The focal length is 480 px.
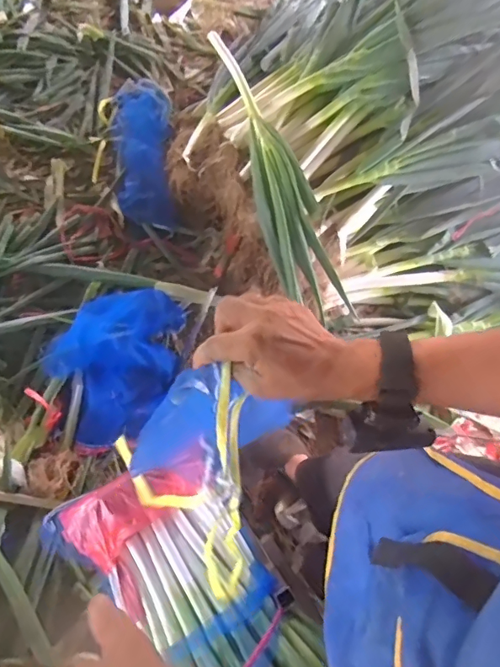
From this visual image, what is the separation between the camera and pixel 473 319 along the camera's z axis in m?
1.221

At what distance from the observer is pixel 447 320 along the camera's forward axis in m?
1.201

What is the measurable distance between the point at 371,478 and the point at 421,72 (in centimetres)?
91.6

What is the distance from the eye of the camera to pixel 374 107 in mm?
1117

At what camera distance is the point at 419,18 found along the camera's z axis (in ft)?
3.411

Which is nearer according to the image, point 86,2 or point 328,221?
point 328,221

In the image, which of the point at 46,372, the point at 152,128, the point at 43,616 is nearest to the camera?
the point at 43,616

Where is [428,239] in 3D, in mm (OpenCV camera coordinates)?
(460, -241, 1235)

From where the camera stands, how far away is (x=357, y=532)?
0.611 meters

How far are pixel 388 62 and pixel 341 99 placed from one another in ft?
0.398

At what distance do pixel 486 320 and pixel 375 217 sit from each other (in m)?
0.384

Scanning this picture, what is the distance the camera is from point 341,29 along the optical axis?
1138 millimetres

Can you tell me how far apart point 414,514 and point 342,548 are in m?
0.162

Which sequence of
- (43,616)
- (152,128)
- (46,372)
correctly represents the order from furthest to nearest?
(152,128)
(46,372)
(43,616)

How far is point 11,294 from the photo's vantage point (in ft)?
4.154

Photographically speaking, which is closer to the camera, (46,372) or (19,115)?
(46,372)

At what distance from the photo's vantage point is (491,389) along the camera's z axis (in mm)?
348

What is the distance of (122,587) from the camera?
2.538 feet

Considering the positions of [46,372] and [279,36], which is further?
[279,36]

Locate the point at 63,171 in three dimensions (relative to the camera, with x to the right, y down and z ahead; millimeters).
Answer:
(-518, -450, 1333)

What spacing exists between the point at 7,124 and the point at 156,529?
119.9 centimetres

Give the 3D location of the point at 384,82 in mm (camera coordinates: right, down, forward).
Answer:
(292, -547, 1044)

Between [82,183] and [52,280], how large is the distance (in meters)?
0.301
